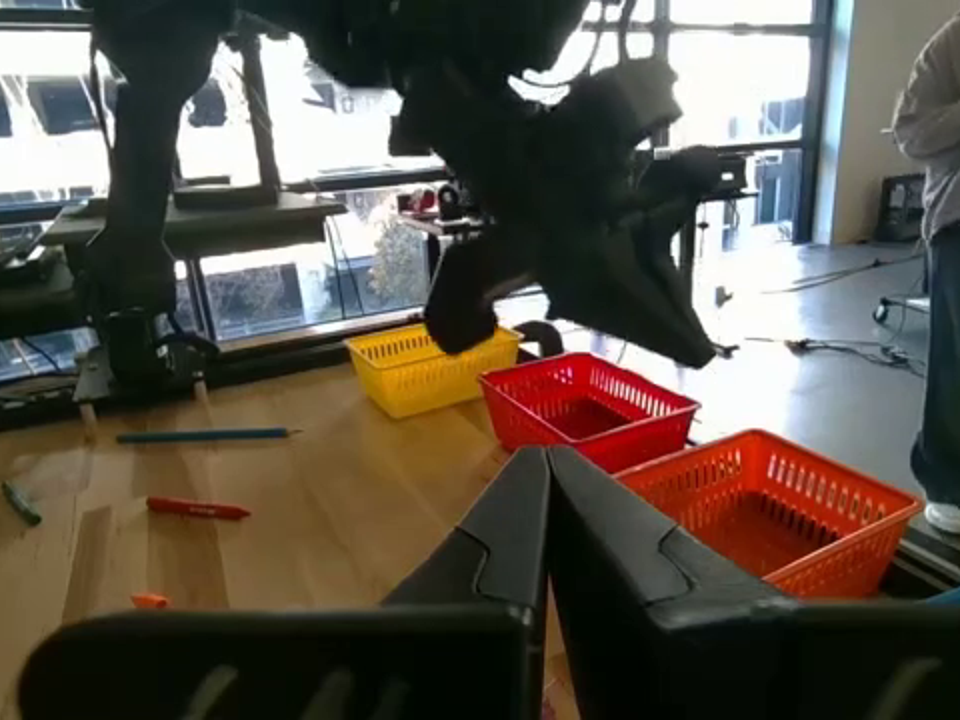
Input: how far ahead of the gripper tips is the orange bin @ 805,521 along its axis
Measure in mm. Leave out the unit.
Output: 232
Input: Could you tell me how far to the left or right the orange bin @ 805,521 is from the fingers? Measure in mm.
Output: 176 to the right
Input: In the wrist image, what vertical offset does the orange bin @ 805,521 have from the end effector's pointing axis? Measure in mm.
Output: 168 down
